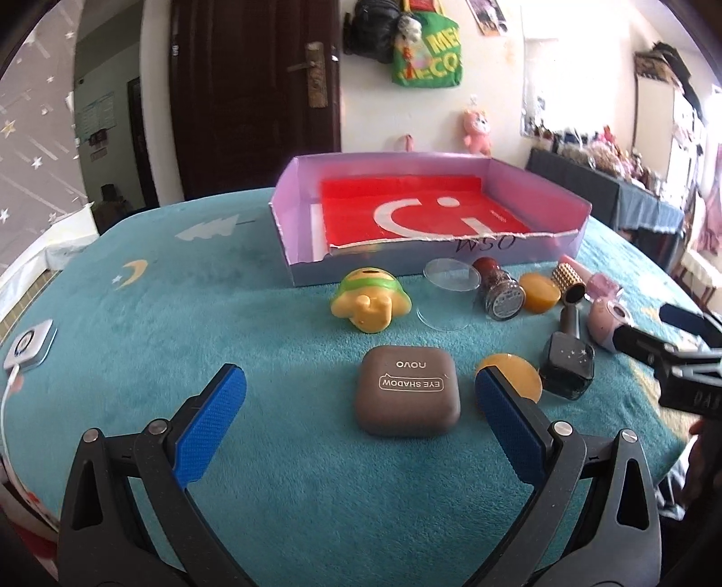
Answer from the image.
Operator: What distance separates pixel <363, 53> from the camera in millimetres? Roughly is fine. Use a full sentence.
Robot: From the look of it, pixel <363, 53> is 851 mm from the camera.
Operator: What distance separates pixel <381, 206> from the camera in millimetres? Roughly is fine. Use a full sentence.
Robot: From the look of it, pixel <381, 206> is 349 mm from the camera.
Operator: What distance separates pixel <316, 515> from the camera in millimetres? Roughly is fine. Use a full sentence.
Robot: From the look of it, pixel <316, 515> is 83 mm from the camera.
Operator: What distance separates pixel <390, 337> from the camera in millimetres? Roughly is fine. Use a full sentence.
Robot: From the look of it, pixel <390, 337> is 168 mm from the camera.
